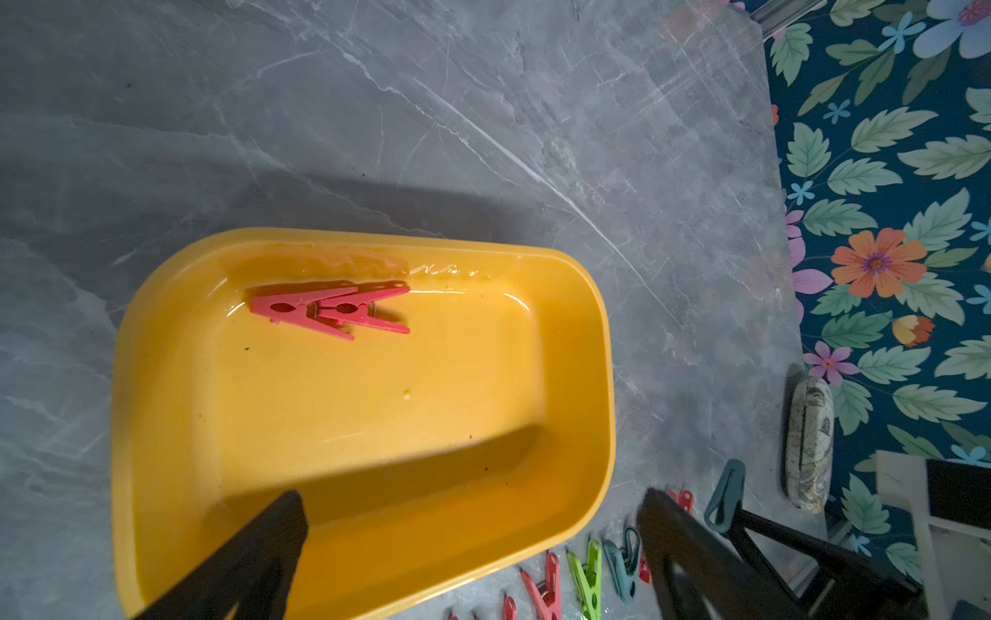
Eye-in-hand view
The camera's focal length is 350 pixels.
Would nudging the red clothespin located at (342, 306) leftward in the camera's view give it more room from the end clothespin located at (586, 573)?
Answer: Yes
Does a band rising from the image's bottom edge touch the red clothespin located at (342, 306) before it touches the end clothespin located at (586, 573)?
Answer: No
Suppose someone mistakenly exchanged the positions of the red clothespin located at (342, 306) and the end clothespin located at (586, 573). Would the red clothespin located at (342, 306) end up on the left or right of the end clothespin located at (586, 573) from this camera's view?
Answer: Right
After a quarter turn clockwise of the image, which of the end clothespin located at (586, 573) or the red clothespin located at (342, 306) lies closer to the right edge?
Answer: The red clothespin
